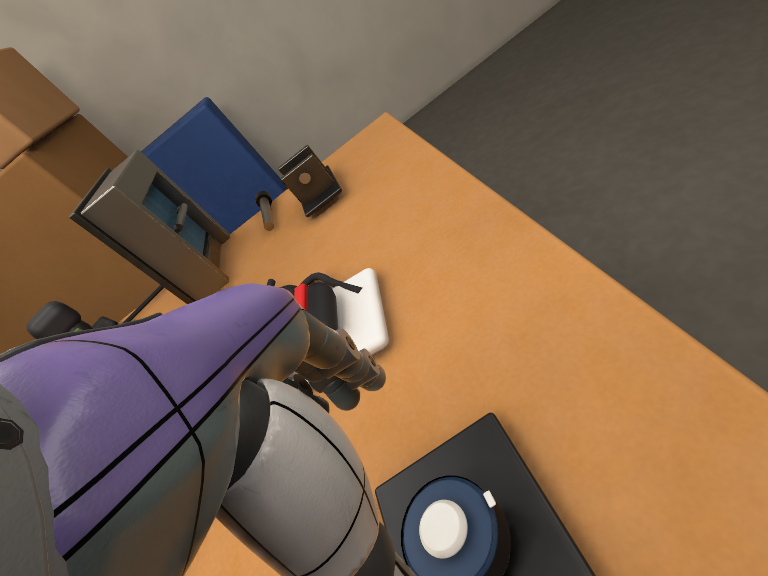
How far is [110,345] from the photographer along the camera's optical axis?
68mm

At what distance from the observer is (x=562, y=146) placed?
1.757m

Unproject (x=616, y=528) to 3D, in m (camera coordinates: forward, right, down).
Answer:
(0.288, 0.156, 0.161)

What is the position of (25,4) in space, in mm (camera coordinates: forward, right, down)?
(2025, -1695, -1341)

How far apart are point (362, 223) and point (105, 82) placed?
91.07 inches

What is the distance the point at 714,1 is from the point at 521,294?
2211 millimetres

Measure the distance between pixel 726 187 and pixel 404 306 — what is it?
1217mm

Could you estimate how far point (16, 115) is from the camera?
5.283 feet

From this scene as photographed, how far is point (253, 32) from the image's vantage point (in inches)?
91.77

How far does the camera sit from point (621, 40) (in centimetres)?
201.4

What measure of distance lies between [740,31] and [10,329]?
10.647ft

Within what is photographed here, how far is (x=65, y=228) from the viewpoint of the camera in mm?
1764

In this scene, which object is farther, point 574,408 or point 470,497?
point 574,408

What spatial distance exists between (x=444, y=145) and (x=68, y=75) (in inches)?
78.18

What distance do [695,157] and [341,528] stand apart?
5.501ft

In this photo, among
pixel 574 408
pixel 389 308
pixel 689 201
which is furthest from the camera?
pixel 689 201

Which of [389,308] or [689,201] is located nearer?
[389,308]

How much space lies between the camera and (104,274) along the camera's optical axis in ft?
6.267

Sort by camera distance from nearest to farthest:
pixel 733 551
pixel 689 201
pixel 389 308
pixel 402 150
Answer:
1. pixel 733 551
2. pixel 389 308
3. pixel 402 150
4. pixel 689 201

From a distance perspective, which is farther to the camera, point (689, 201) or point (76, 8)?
point (76, 8)

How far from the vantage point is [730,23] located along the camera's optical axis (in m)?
1.668

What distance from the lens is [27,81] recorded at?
1826mm

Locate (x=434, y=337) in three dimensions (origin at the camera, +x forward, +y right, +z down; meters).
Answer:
(0.485, 0.057, 0.056)
